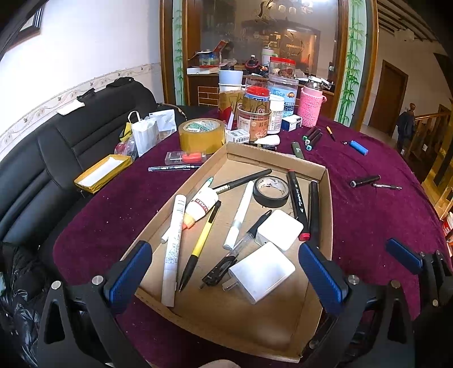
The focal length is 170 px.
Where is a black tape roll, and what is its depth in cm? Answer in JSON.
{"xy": [266, 182], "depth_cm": 28.5}
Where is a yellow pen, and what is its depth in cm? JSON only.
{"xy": [192, 261], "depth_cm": 19.1}
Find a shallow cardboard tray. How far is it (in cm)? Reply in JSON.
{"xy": [276, 327], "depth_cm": 13.6}
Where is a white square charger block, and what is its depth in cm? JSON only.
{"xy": [280, 229], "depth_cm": 20.2}
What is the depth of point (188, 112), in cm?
123.9
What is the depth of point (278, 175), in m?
0.319
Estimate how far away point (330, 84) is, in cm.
92.8
